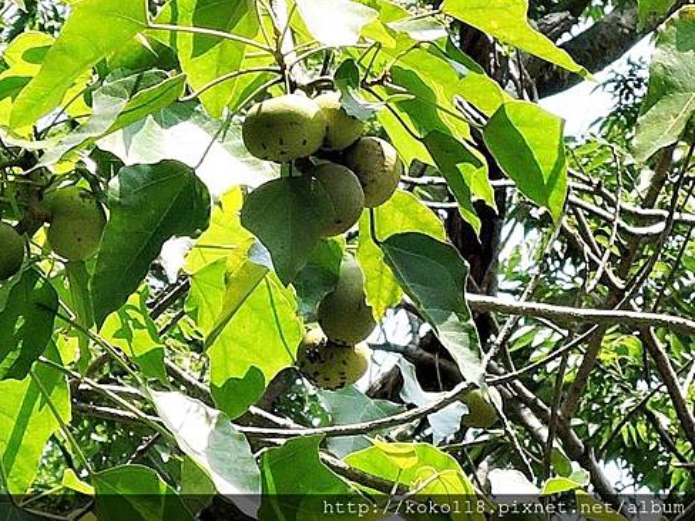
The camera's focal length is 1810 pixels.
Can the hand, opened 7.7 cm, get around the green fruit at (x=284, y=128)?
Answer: yes
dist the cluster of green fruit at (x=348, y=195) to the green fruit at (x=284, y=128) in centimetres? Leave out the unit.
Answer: 6.4
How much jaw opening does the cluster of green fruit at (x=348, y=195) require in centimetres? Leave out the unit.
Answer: 9.6
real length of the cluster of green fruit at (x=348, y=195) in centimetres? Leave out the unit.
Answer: 19.0
